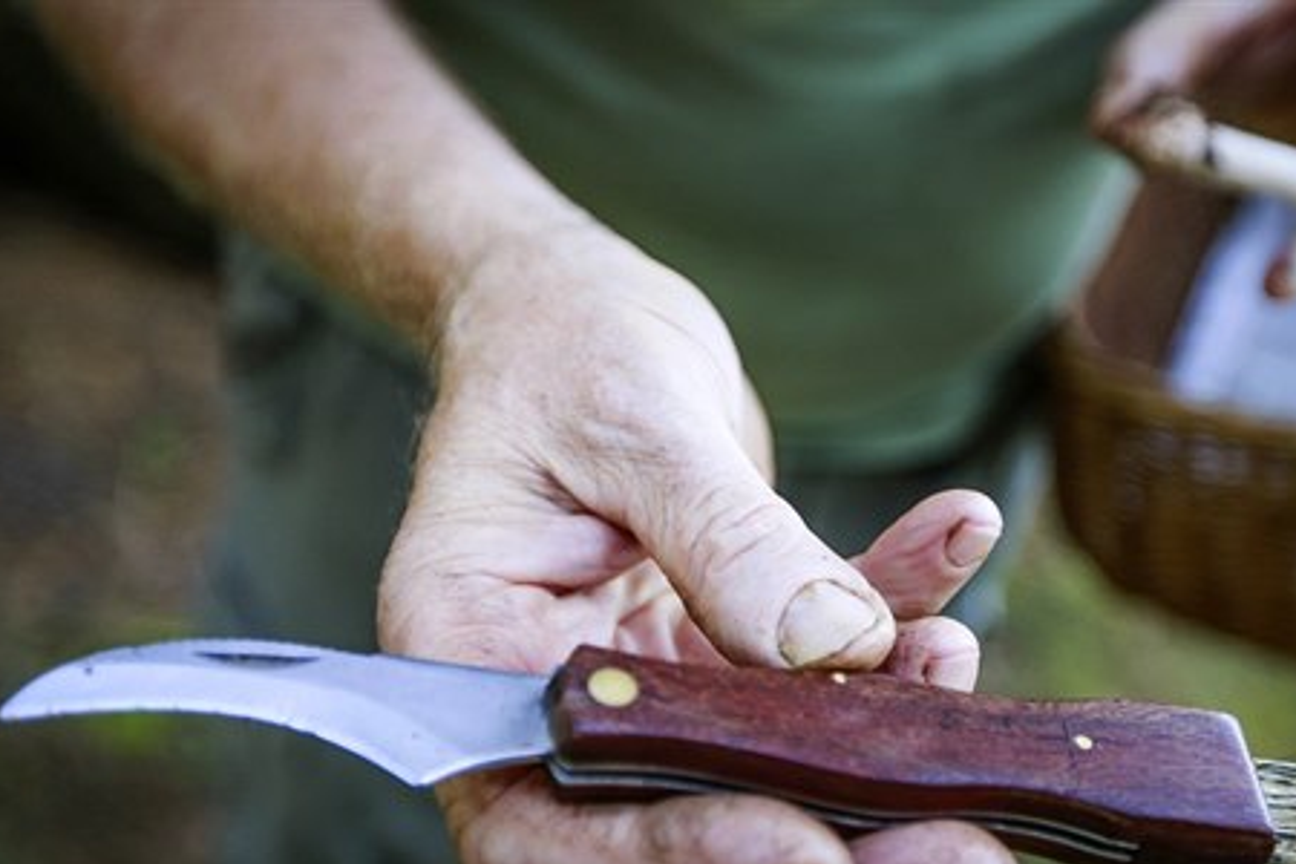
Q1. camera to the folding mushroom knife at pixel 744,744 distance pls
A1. I'd say 46.8 centimeters.

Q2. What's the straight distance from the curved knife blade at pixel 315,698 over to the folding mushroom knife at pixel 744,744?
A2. Close to 6.7 centimeters.

